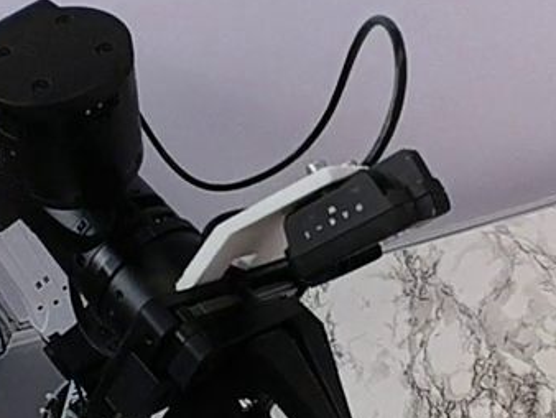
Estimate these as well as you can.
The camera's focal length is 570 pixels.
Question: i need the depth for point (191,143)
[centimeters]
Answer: 75.2 centimeters

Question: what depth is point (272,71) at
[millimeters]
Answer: 713 millimeters

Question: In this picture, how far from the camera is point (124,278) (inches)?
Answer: 8.6 inches

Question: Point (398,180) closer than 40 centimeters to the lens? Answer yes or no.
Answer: Yes

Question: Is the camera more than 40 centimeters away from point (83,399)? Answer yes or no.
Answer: Yes

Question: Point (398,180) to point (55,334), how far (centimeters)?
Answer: 55.2 centimeters

